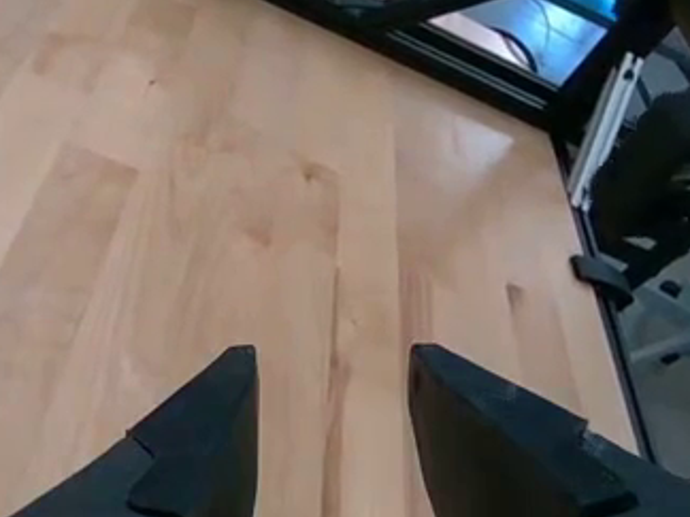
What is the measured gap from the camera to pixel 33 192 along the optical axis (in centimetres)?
37.7

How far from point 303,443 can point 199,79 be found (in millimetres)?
296

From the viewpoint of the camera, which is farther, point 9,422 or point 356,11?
point 356,11

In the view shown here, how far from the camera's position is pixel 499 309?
1.701 ft

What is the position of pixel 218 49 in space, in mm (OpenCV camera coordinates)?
(-105, -171, 558)

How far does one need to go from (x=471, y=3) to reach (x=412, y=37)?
0.068m

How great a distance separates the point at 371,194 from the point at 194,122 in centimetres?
14.3

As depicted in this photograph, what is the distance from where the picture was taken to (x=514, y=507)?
7.2 cm

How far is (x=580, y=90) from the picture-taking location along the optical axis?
28.36 inches

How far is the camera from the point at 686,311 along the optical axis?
2.172 metres

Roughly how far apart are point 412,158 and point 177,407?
527 mm

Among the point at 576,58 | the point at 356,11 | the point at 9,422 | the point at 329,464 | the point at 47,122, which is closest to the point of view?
the point at 9,422

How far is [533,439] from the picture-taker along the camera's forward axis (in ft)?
0.246

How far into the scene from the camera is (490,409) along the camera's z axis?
0.083 metres

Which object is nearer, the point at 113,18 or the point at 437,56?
the point at 113,18

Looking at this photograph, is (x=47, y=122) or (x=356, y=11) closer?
(x=47, y=122)

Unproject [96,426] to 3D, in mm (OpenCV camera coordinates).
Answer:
(-117, 79, 313)

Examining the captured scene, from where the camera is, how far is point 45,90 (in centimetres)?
43.3

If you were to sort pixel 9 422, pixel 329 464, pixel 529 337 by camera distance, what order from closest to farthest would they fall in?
1. pixel 9 422
2. pixel 329 464
3. pixel 529 337

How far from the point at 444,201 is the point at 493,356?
148mm

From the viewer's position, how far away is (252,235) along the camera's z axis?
442mm

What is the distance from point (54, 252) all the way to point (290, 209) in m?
0.169

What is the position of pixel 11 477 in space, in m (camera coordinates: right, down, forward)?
(-0.143, 0.094, 0.280)
